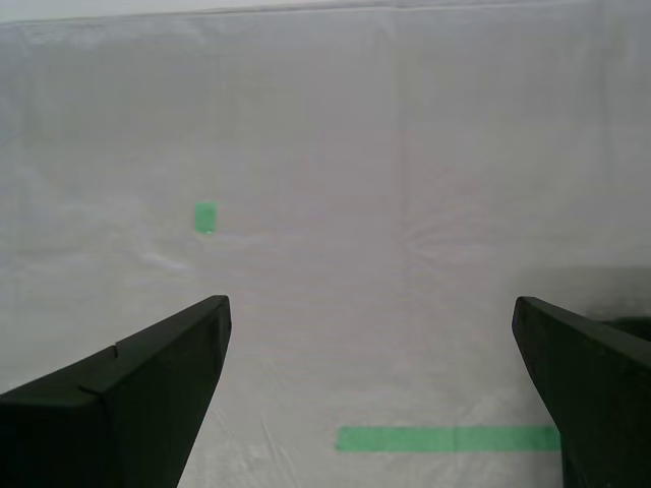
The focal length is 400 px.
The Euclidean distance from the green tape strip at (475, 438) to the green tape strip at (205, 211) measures 0.292 m.
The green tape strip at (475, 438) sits 0.317 m from the camera.
